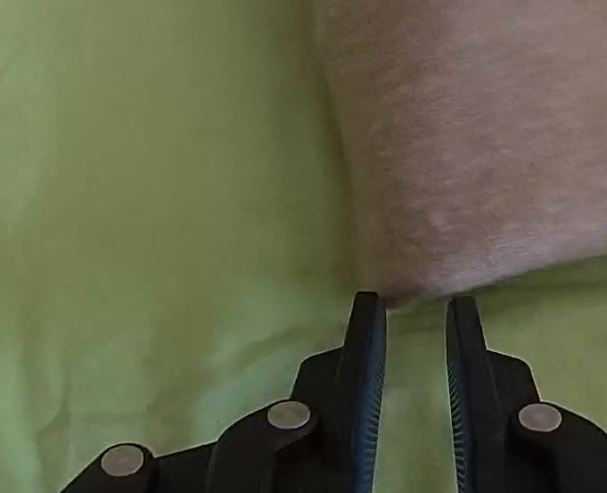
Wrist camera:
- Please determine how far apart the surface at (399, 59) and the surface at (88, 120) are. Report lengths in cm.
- 9.9 cm
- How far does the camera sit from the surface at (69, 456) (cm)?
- 12.4 cm
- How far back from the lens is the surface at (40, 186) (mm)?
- 152 mm
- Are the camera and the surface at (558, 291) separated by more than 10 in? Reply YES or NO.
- NO
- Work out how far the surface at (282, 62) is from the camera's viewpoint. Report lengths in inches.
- 7.2 in
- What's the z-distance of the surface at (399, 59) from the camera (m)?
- 0.131 m
